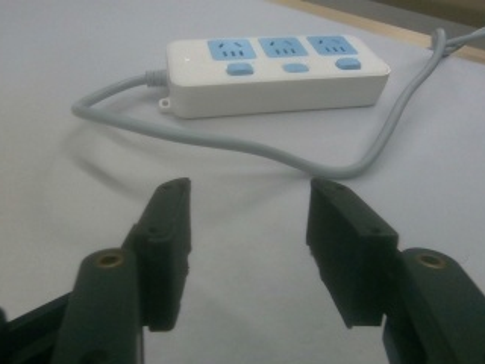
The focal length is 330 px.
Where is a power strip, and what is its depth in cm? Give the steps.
Position in the image: (238, 76)
Endpoints: (169, 79), (388, 71)
Apparent size = sqrt((388 - 169)**2 + (79 - 71)**2) = 219 px
Real size ~ 16.3 cm
Depth = focal length * real size / apparent size = 330 * 16.3 / 219 = 24.6 cm
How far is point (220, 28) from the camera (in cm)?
35.4
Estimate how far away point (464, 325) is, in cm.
5.2
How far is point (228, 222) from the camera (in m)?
0.182
